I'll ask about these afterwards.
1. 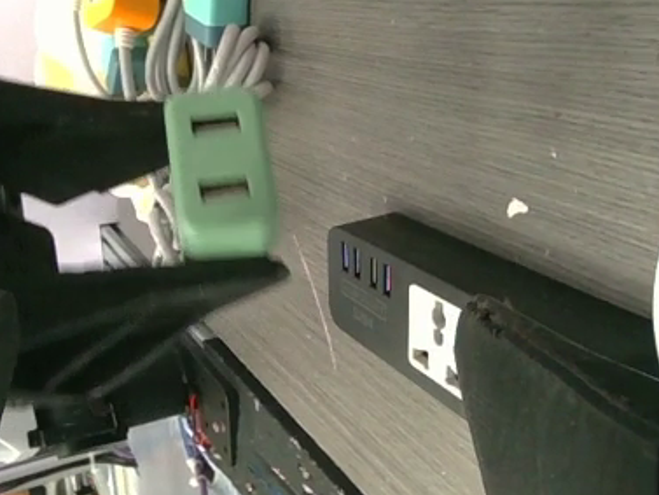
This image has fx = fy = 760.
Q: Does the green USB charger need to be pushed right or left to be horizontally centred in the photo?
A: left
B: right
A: B
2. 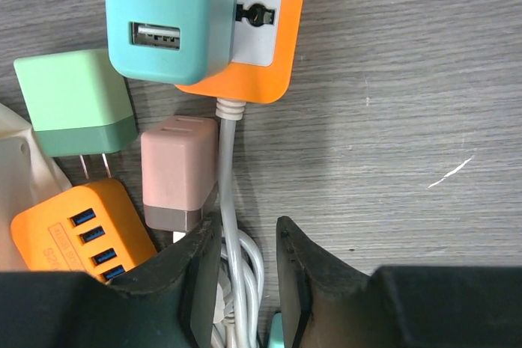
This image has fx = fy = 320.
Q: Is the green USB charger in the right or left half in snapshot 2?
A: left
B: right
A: A
